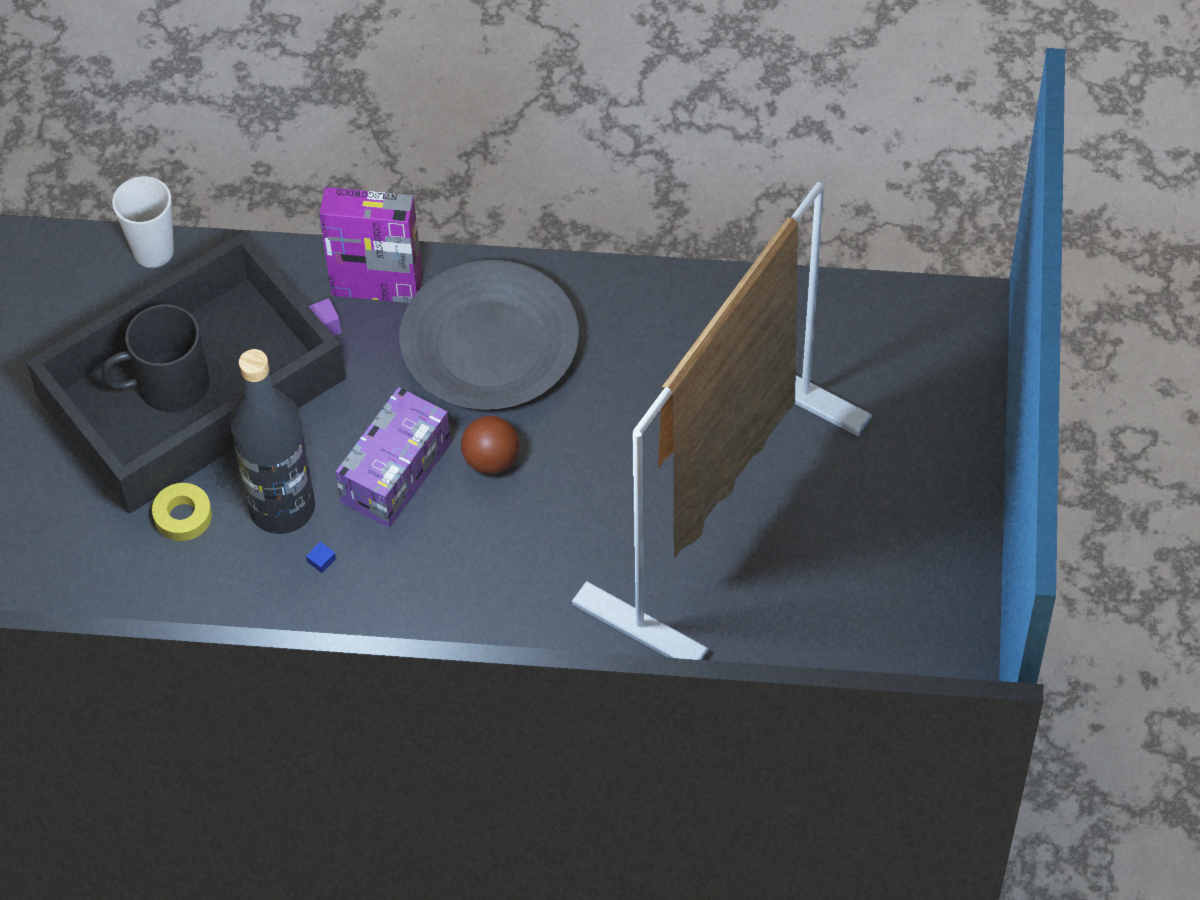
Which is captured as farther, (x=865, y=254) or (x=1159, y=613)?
(x=865, y=254)

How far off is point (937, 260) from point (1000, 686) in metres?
1.754

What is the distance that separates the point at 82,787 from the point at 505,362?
0.694 meters

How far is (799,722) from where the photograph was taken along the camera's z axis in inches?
128.27

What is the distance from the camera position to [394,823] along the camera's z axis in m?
3.556

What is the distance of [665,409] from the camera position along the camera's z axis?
129.72 inches

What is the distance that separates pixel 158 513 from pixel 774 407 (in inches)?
27.85

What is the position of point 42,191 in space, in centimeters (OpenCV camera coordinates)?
(-85.9, -39.8, 494.9)

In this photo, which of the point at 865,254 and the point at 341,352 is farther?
the point at 865,254

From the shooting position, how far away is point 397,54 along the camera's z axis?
5.077 metres

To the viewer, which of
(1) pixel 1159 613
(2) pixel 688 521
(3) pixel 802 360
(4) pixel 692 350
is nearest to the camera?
(4) pixel 692 350

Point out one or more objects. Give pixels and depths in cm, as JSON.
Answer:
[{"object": "box", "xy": [371, 244], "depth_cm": 371.0}]

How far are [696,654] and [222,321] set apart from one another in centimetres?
71.4

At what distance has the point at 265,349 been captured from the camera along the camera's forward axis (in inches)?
148.47

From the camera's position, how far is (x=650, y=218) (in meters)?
4.904

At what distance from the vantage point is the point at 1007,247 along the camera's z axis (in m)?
4.865

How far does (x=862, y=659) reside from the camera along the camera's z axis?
11.640 feet

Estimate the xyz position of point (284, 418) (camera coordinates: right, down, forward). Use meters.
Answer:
(-0.342, -0.034, 3.478)
